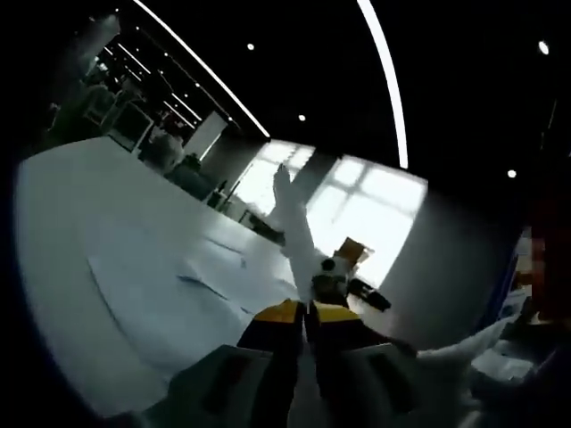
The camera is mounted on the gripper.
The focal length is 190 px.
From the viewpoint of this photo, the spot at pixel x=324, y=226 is 2971 millimetres away.
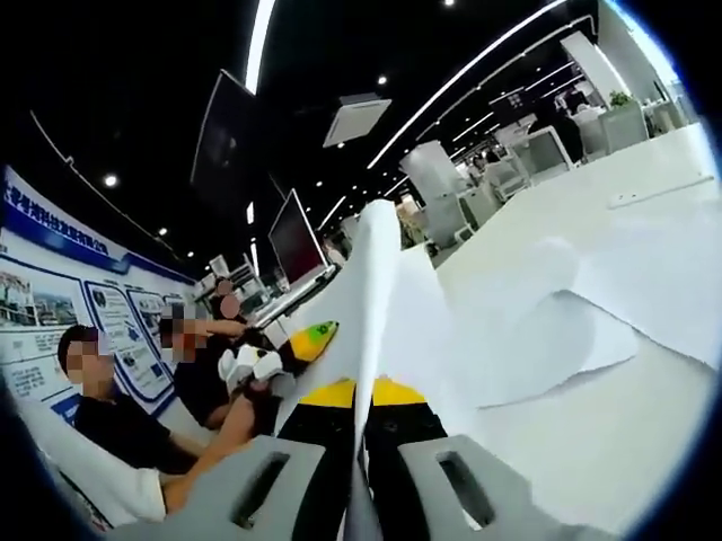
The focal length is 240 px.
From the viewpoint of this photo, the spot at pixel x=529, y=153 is 1333 millimetres away.
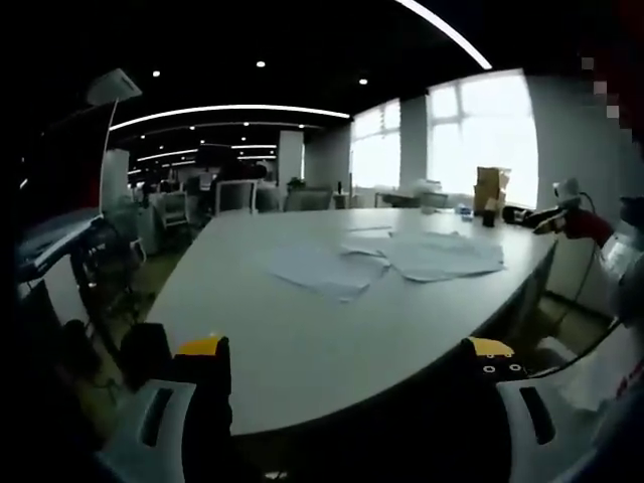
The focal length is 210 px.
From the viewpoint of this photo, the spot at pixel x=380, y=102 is 3548 millimetres away.
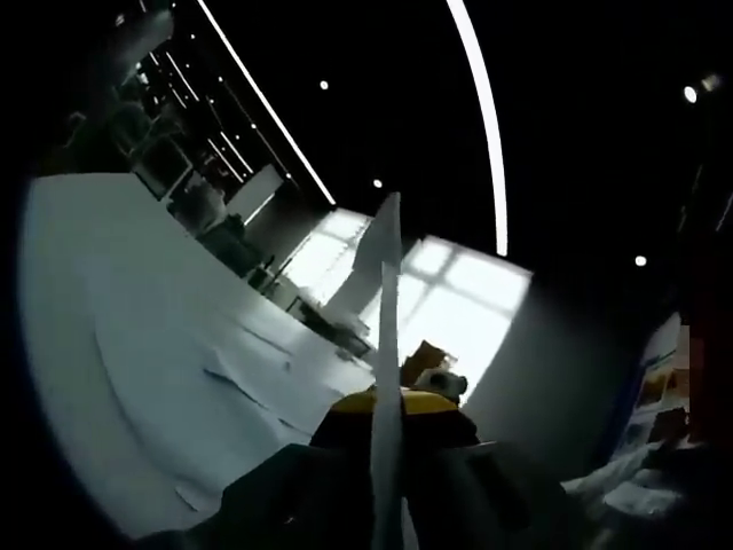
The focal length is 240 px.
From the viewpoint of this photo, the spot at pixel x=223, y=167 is 4858 millimetres away.
